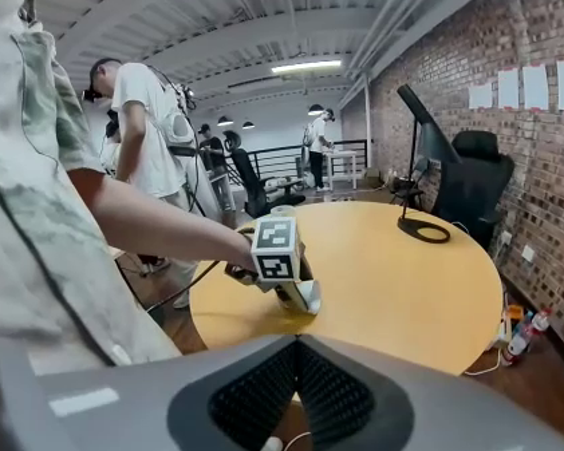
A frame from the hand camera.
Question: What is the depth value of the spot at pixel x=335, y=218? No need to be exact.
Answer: Roughly 0.86 m.

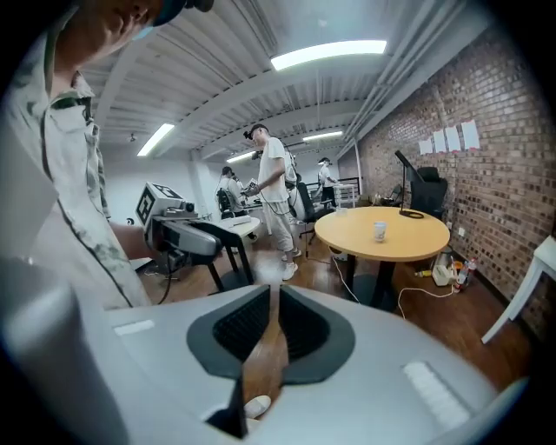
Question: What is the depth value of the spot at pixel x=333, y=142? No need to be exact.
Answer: Roughly 4.66 m.

